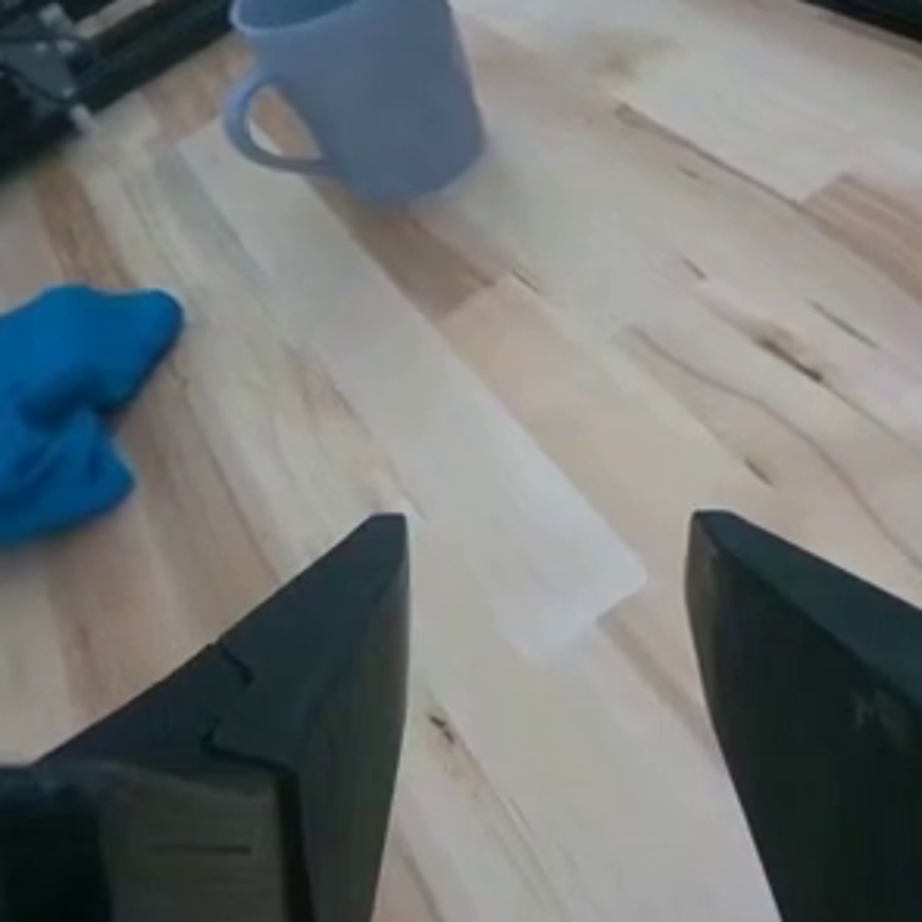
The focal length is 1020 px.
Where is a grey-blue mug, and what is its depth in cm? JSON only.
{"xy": [332, 23], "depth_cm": 39.1}
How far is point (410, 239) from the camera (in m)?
0.445
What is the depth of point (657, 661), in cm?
27.3
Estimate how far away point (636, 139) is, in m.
0.434
